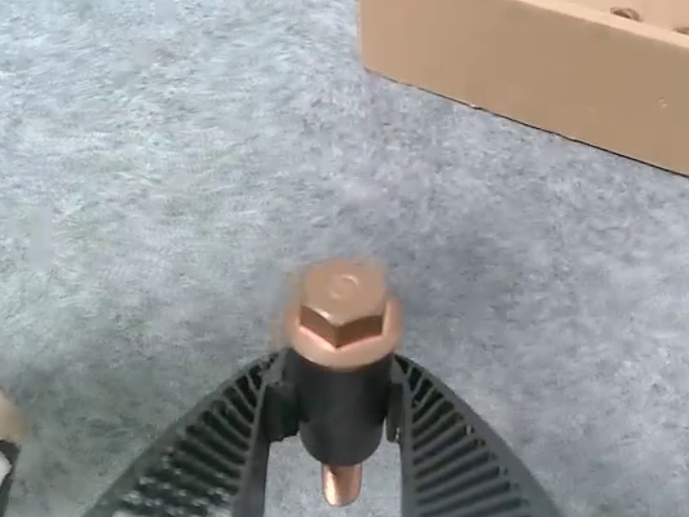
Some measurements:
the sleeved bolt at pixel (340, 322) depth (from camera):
11 centimeters
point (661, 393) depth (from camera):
22 centimeters
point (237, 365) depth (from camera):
24 centimeters
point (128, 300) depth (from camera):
26 centimeters
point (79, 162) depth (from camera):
30 centimeters
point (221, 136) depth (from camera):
30 centimeters
